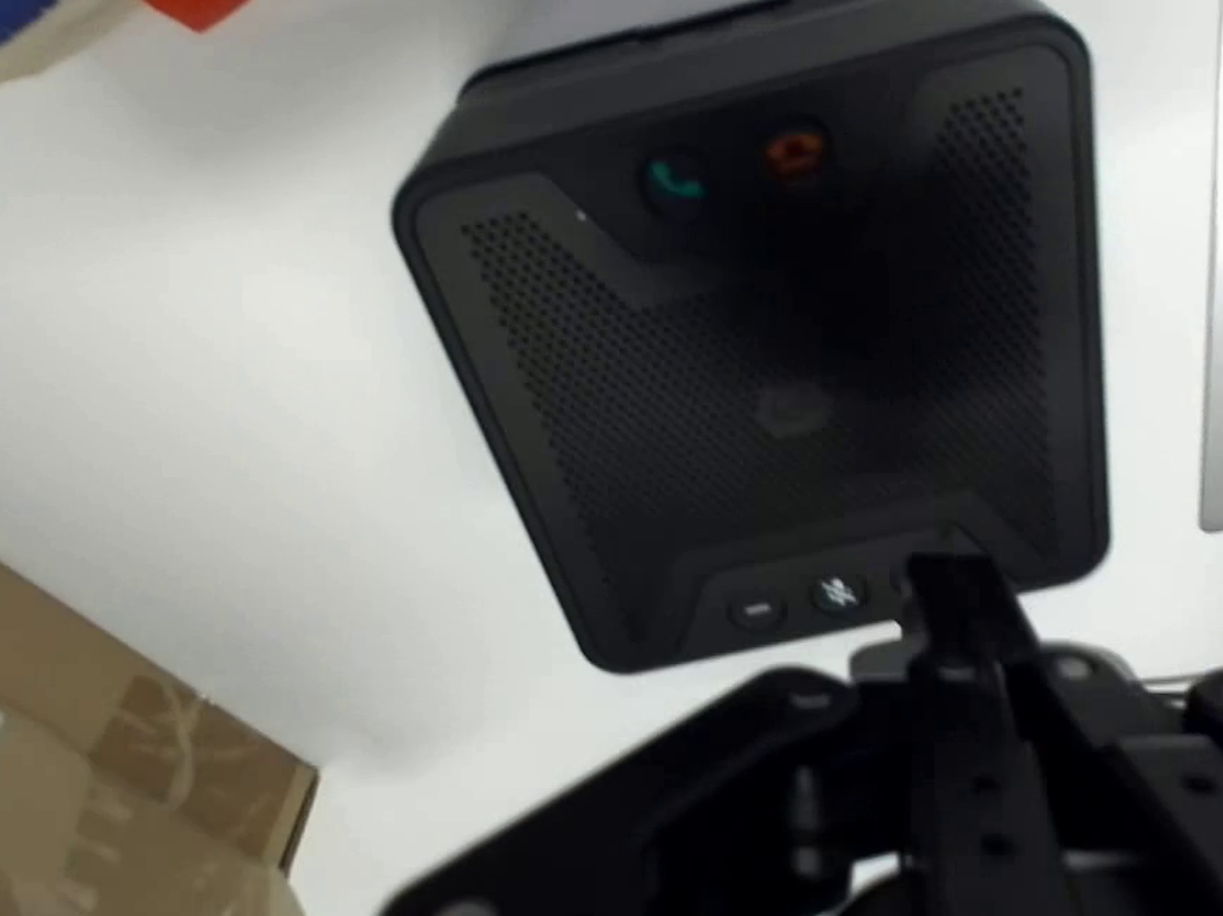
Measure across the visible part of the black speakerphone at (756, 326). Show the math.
Real size ≈ 11.3 cm
Edge pixels: (464, 388), (1096, 255)
Apparent size = sqrt((1096 - 464)^2 + (388 - 255)^2) = 646 px
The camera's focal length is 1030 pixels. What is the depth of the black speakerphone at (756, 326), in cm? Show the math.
Distance = focal length * real size / apparent size = 1030 * 11.3 / 646 = 18.0 cm
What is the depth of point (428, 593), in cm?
30.3
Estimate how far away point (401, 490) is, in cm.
28.2
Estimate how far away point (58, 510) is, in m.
0.278
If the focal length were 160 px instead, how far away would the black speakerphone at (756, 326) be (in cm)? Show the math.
Distance = focal length * real size / apparent size = 160 * 11.3 / 646 = 2.8 cm
